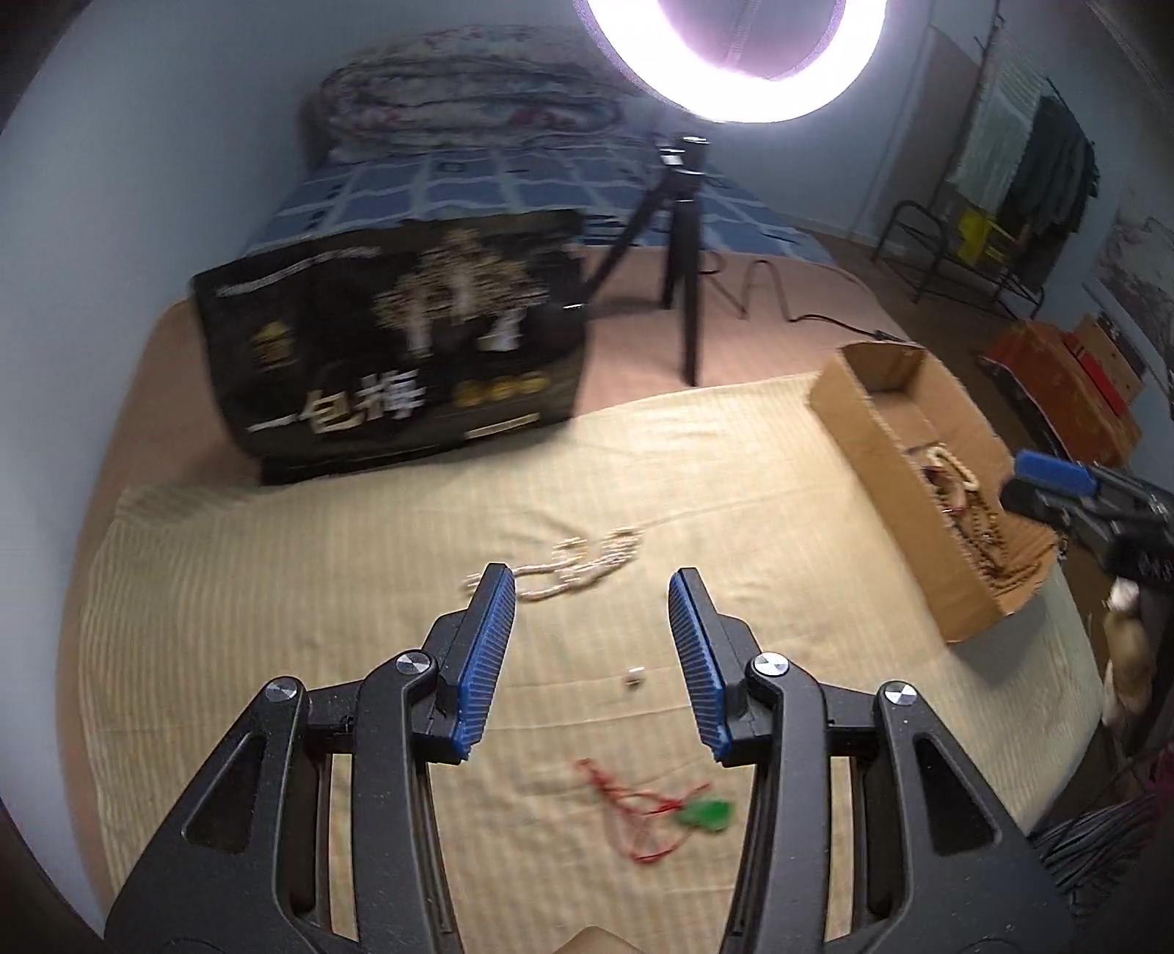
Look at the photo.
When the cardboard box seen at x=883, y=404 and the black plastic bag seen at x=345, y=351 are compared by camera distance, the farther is the cardboard box.
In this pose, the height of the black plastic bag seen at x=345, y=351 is 14 cm.
